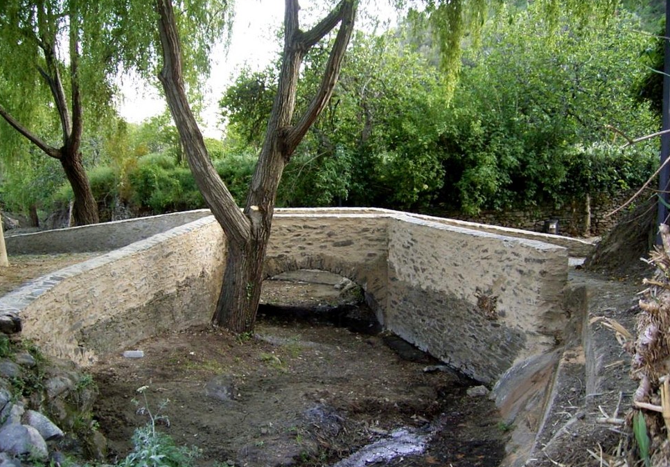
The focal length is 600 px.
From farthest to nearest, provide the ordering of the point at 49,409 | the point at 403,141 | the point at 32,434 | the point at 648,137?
the point at 403,141 → the point at 49,409 → the point at 32,434 → the point at 648,137

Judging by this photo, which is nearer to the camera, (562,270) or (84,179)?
(562,270)

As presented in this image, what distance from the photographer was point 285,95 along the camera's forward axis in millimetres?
7768

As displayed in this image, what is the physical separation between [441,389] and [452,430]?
111 centimetres

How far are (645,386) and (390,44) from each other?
44.7 feet

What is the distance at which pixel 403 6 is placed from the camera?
6968 mm

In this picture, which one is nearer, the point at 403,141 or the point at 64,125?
the point at 64,125

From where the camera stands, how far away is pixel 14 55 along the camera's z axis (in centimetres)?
981

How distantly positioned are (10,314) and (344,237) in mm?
5720

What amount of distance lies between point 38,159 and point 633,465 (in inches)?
773

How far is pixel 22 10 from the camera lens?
8.98m

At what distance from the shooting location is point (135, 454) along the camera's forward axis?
352 cm

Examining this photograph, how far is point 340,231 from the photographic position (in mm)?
9539

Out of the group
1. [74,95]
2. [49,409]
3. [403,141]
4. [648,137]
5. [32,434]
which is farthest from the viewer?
[403,141]

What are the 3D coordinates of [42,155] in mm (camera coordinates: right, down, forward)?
(-9193, -2451, 18932)

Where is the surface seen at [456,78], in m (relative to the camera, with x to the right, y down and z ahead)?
(1.69, -2.15, 8.39)

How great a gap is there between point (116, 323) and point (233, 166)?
409 inches

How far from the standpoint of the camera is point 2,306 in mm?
4507

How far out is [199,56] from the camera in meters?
8.02

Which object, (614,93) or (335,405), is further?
(614,93)

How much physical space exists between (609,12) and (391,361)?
16.3ft

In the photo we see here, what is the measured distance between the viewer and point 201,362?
6533 mm

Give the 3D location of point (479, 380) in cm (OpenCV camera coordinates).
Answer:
(174, 176, 727)
